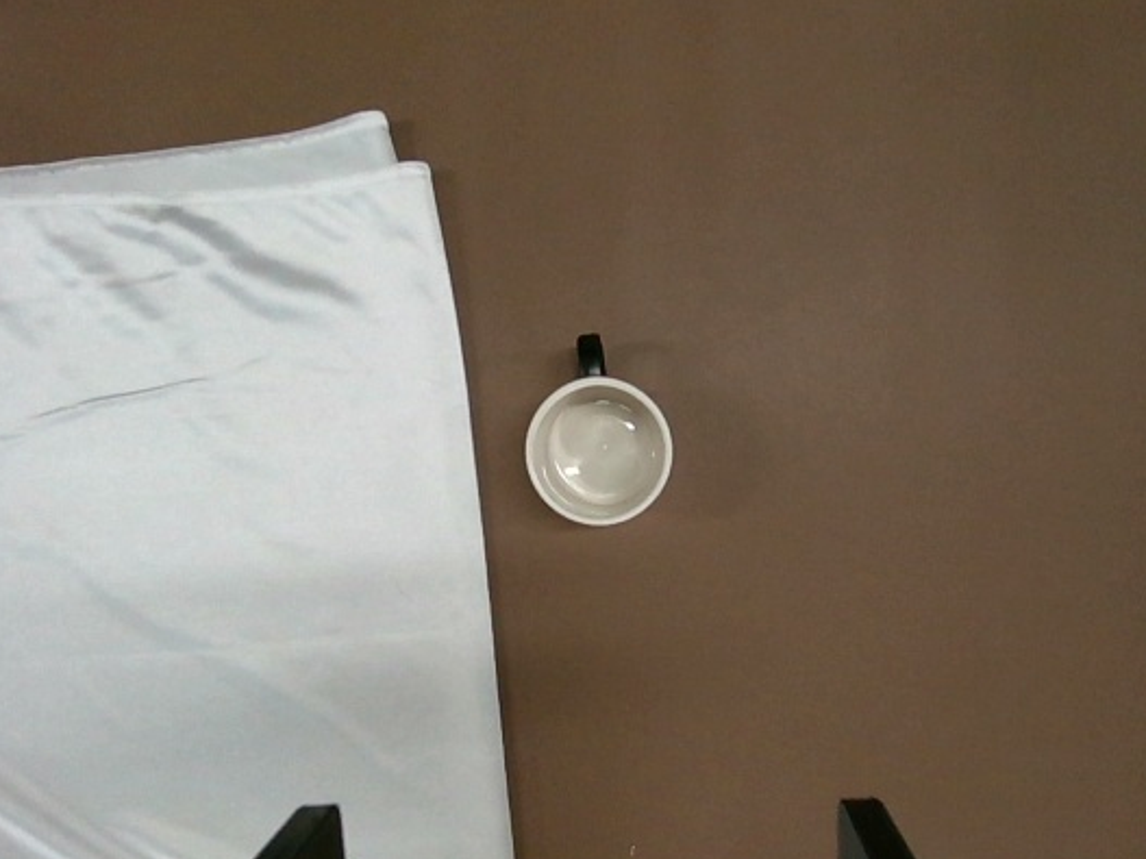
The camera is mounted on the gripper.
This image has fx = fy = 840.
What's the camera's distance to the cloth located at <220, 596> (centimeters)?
63.4 centimeters.
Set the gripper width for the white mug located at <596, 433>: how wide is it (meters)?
0.102 meters.
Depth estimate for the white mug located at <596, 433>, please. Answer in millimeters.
620 millimeters.
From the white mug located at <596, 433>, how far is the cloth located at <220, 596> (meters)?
0.311 meters.
